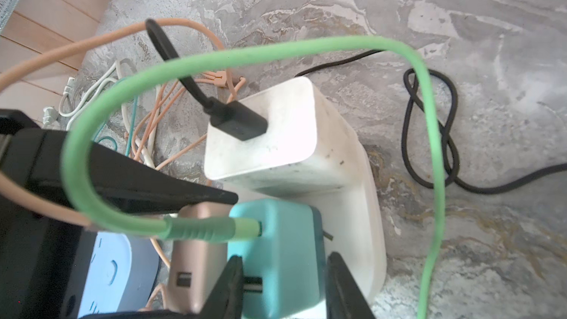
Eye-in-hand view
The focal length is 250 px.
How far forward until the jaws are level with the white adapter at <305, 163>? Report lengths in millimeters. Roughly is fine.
10mm
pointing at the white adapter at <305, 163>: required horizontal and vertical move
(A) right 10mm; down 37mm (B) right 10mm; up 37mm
B
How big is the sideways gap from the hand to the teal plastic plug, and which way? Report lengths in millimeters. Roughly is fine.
Right 4mm
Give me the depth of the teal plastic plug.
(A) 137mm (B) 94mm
B
